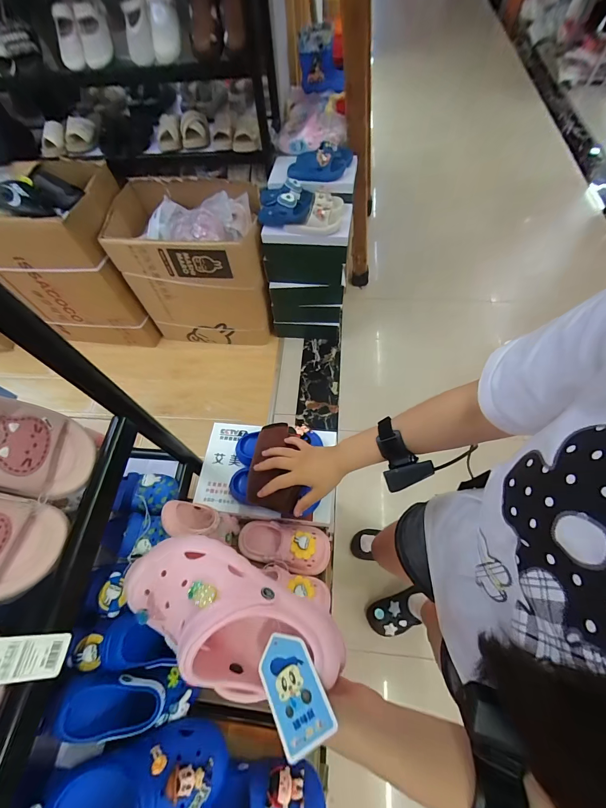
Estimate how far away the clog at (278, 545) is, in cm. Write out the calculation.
Edge pixels: (239, 533), (330, 555)
Real size ≈ 18.6 cm
Size in the image = sqrt((330 - 239)^2 + (555 - 533)^2) = 94 px
Focal length ≈ 320 px
Depth = focal length * real size / size in the image = 320 * 18.6 / 94 = 63.3 cm
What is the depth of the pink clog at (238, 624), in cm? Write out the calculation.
Edge pixels: (129, 567), (330, 689)
Real size ≈ 22.3 cm
Size in the image = sqrt((330 - 129)^2 + (689 - 567)^2) = 235 px
Depth = focal length * real size / size in the image = 320 * 22.3 / 235 = 30.4 cm
